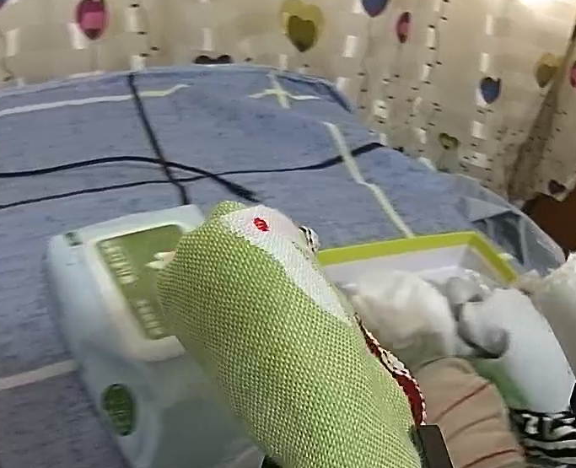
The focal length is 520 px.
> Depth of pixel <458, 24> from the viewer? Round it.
29 in
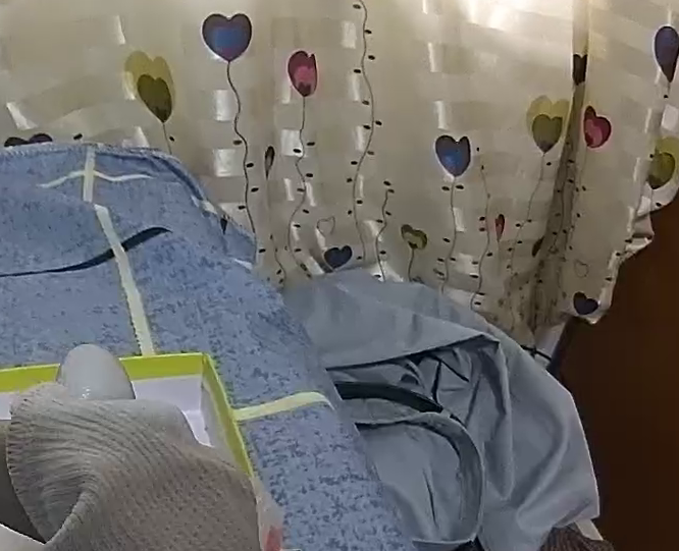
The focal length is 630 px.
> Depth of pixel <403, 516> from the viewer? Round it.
23 in
